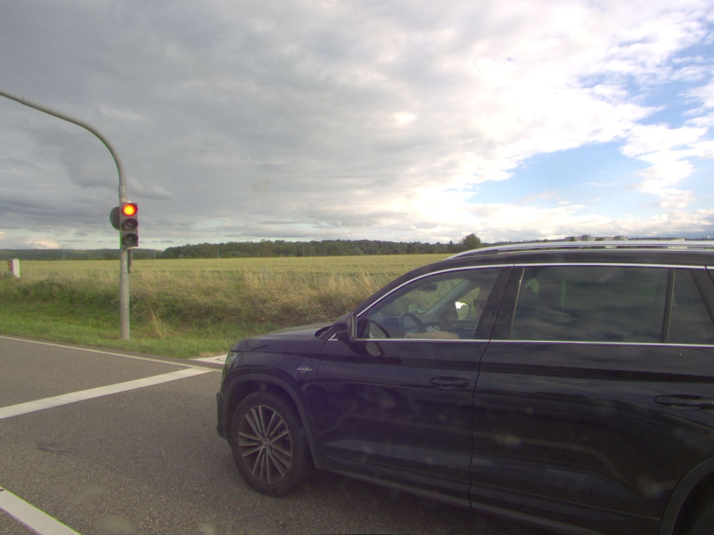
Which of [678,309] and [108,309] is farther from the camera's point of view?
[108,309]

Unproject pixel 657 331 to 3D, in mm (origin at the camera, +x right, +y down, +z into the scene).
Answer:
(1418, 289, 2028)

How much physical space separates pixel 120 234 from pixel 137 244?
1.58 feet

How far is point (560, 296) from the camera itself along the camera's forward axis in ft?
7.59

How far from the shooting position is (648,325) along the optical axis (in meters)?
2.14

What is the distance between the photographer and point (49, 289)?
21.4 meters

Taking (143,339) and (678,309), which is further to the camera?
(143,339)

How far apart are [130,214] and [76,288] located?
11.3m

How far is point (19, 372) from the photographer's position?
726 centimetres

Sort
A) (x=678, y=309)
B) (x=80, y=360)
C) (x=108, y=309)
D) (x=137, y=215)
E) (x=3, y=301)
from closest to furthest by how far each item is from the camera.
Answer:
1. (x=678, y=309)
2. (x=80, y=360)
3. (x=137, y=215)
4. (x=108, y=309)
5. (x=3, y=301)

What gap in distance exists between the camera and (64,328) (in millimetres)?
13403

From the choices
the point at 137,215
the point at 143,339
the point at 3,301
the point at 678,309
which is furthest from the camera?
the point at 3,301

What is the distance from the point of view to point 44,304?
20602 millimetres

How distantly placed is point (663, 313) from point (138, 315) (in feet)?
55.5

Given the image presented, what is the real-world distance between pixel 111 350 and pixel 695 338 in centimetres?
1016

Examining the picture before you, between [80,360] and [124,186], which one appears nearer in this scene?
[80,360]

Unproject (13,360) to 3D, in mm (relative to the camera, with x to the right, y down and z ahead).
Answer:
(-6471, 1683, 8364)

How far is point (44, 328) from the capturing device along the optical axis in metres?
13.5

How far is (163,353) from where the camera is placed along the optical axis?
8967 mm

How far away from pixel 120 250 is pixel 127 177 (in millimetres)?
1867

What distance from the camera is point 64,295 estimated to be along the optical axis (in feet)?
67.6

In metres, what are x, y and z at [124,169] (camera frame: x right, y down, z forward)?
(-6.10, -2.47, 11.69)

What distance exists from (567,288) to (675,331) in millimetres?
478
